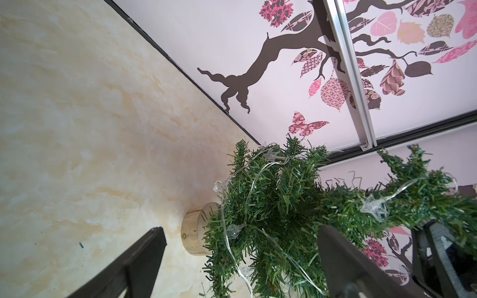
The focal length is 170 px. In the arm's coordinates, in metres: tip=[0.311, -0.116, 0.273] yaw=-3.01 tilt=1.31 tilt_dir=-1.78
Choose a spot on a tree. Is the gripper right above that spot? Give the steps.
Tree: pixel (277, 204)
Going straight down, the gripper lands at: (86, 265)
Offset right in the image ≈ 0.119 m
Offset up in the image ≈ 0.059 m
Image right, in the arm's axes = (cos(yaw), sin(yaw)) = (cos(-3.01), sin(-3.01)) = (-0.991, -0.131)
Image up, in the arm's axes = (-sin(yaw), cos(yaw)) = (0.131, -0.991)
Move = offset right * image right + offset up * image up = 0.119 * (-0.991, -0.131) + 0.059 * (0.131, -0.991) = (-0.110, -0.074) m
New position = tip + move = (0.311, -0.116) + (-0.110, -0.074) = (0.201, -0.190) m
Length of the move = sqrt((-0.110)^2 + (-0.074)^2) = 0.133 m
Lined up (within 0.02 m)? 0.133 >= 0.02, so no
